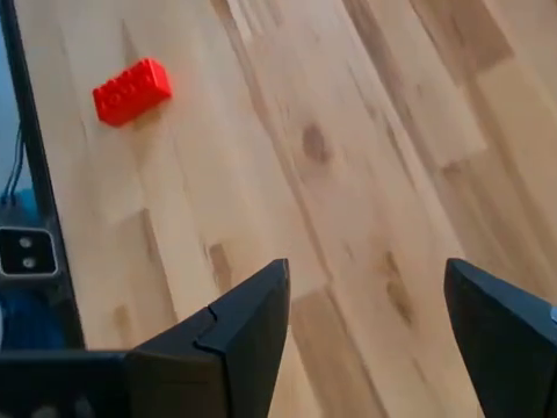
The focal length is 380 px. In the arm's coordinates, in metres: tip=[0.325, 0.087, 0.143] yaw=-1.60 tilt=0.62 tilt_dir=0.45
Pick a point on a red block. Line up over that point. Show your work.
Red block: at (138, 88)
Where the gripper would land: (424, 277)
Gap right in the picture ≈ -0.224 m
Gap up in the picture ≈ 0.157 m
Picture right, in the arm's axes = (cos(yaw), sin(yaw)) = (cos(-1.60), sin(-1.60)) = (-0.029, -1.000)
Picture up, in the arm's axes = (-sin(yaw), cos(yaw)) = (1.000, -0.029)
Move = gap right × picture right + gap up × picture up = -0.224 × (-0.029, -1.000) + 0.157 × (1.000, -0.029) = (0.163, 0.219) m
Goal = tip + move = (0.325, 0.087) + (0.163, 0.219) = (0.488, 0.306) m
Length of the move = √(0.163² + 0.219²) = 0.273 m
Lined up before the move (within 0.02 m)? 0.273 ≥ 0.02, so no
